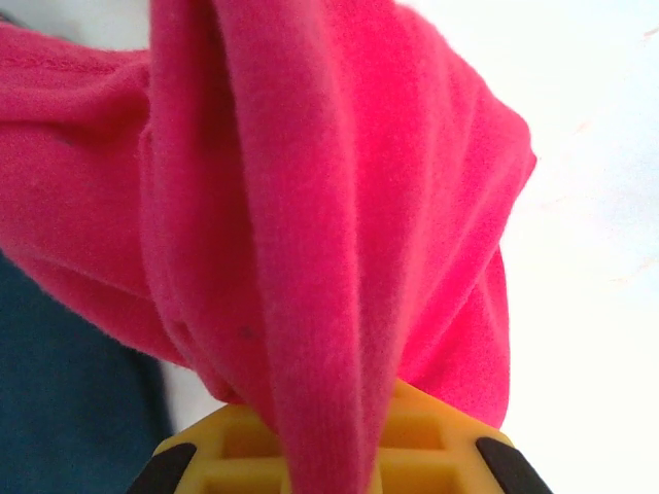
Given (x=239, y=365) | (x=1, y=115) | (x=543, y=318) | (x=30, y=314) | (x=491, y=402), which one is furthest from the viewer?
(x=543, y=318)

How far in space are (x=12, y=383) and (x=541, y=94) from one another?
0.866 feet

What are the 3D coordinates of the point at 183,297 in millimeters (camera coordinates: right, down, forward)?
(-23, 8, 63)

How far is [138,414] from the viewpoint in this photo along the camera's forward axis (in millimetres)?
181

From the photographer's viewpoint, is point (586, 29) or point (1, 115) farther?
point (586, 29)

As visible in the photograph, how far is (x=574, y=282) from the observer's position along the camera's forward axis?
19.0 cm

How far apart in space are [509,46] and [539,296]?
115mm

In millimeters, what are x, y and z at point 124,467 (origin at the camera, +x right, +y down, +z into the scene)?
(-93, 100, 181)

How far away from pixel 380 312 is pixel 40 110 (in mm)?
103

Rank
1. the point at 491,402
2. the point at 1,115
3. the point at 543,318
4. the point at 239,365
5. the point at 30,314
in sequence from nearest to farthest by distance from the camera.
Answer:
the point at 239,365, the point at 1,115, the point at 491,402, the point at 30,314, the point at 543,318

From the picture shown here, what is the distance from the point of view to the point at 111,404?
17.8 centimetres

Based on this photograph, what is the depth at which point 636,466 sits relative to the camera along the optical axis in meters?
0.199

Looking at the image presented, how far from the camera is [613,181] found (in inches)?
7.27

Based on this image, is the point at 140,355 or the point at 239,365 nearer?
the point at 239,365

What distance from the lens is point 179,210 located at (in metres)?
0.063

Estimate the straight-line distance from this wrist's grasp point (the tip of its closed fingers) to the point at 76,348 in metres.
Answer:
0.136

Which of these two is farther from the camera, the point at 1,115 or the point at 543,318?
the point at 543,318

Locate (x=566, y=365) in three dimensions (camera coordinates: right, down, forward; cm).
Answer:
(11.5, 5.8, 19.5)

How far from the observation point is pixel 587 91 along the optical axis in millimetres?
181

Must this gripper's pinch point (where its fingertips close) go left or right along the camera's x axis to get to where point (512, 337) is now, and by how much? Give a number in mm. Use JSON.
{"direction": "right", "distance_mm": 86}

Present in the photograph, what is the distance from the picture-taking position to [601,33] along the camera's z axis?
0.584ft

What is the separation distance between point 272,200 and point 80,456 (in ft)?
0.625

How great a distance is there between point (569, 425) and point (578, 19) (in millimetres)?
191

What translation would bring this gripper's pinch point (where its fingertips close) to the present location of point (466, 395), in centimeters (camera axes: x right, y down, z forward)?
(4.0, 1.0, 2.7)

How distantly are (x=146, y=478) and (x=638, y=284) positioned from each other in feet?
0.716

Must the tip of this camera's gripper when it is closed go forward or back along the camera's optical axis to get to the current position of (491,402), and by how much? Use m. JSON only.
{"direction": "forward", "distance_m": 0.033}

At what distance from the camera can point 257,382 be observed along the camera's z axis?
61mm
